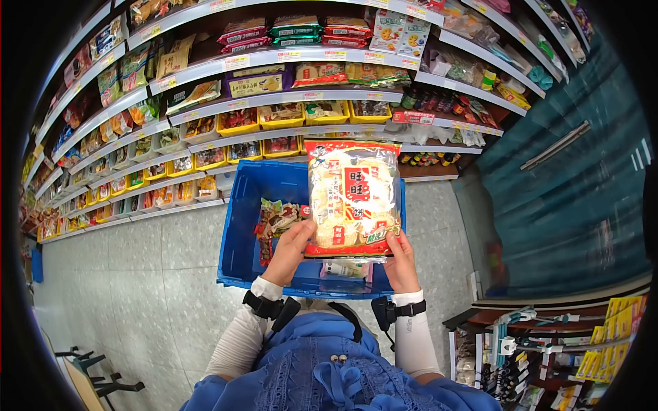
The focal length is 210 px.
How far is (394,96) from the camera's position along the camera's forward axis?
0.692m

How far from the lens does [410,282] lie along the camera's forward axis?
1.196ft

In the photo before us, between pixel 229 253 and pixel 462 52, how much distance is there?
4.147 ft

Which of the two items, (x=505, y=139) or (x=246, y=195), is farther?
(x=505, y=139)

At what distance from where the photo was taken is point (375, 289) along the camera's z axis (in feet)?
2.697

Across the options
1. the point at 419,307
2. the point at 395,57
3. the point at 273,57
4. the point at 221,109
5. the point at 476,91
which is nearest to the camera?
the point at 419,307

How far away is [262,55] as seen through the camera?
16.99 inches

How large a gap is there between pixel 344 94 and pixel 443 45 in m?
0.565

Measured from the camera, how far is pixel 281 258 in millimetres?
329

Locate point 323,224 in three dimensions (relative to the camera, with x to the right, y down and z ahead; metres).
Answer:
(-0.026, 0.022, 0.367)

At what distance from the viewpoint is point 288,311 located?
33.1cm

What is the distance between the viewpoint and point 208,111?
22.26 inches

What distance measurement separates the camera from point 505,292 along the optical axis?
1132mm

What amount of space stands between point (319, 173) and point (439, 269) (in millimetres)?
1377

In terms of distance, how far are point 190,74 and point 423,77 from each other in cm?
76.6

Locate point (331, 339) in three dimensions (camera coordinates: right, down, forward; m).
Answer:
(-0.012, 0.235, 0.338)

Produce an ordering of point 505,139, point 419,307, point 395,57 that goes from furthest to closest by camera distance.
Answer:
point 505,139 > point 395,57 > point 419,307

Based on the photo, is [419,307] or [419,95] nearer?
[419,307]

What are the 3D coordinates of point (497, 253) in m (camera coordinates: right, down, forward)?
(1.479, 0.386, 1.516)

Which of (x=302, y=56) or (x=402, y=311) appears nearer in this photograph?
(x=402, y=311)

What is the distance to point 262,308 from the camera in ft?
1.001

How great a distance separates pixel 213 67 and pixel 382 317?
75.1 cm

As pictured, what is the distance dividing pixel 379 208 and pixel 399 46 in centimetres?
53.6
